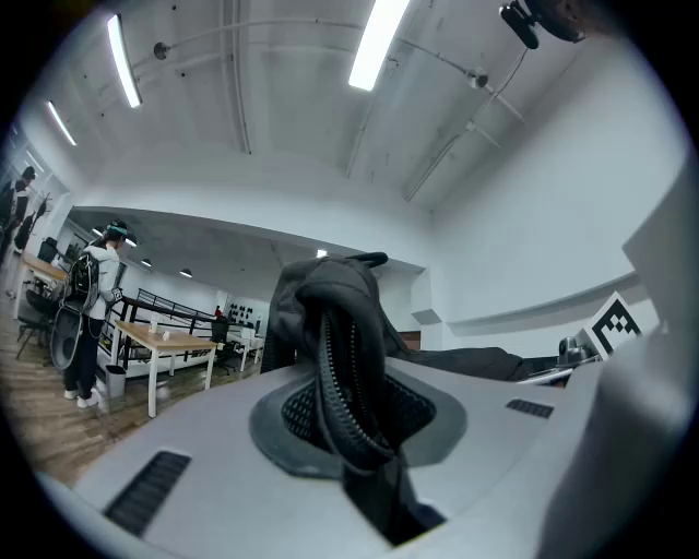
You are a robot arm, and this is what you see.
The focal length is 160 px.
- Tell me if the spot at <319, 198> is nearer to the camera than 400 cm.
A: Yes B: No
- A
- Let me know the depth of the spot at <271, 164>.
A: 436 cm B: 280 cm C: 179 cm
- C
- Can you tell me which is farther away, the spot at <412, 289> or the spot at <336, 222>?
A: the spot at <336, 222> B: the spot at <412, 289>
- B
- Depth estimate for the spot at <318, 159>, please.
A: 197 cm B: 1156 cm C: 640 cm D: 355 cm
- A
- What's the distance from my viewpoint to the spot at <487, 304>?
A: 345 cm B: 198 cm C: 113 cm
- C
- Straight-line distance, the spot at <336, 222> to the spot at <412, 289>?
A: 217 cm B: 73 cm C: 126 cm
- C
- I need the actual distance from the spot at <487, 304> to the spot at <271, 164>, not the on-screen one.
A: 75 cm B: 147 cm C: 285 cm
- C
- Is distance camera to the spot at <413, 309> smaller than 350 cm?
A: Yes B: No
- A
